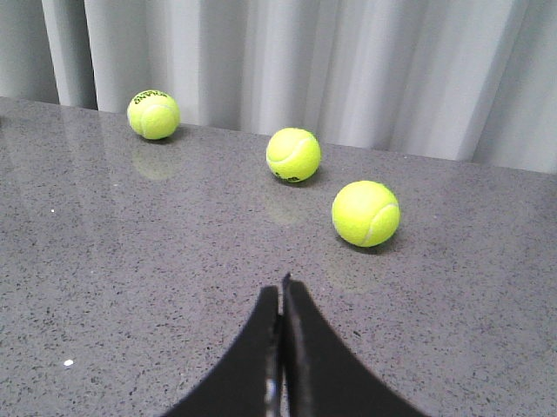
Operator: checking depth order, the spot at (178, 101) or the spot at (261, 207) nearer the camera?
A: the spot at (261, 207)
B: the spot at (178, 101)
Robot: A
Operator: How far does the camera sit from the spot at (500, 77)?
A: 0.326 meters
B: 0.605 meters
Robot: B
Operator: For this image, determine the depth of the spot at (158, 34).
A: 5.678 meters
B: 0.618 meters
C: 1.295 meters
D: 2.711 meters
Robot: B
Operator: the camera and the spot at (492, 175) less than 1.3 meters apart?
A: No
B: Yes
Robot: B
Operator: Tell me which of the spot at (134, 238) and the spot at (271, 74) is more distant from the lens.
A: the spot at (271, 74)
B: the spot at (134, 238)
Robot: A
